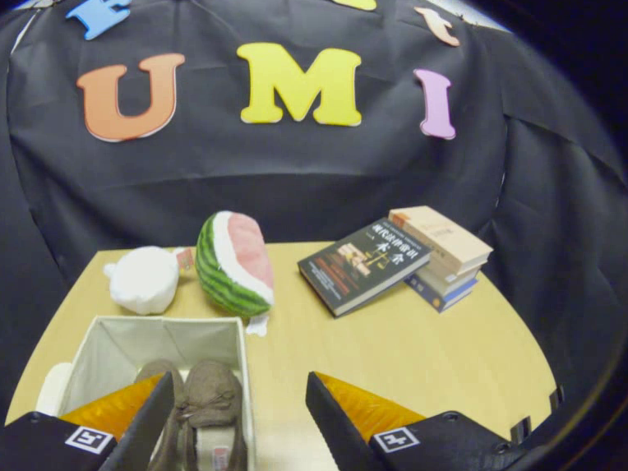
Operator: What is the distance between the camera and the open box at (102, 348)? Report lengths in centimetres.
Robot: Approx. 21.7 cm
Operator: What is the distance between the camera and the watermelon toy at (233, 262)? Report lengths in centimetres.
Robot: Approx. 42.8 cm
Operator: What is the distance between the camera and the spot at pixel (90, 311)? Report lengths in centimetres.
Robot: Approx. 39.7 cm
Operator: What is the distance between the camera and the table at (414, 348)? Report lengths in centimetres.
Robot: Approx. 43.6 cm
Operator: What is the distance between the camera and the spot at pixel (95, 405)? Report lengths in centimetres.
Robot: Approx. 6.2 cm
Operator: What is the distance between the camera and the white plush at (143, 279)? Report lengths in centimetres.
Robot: Approx. 39.5 cm
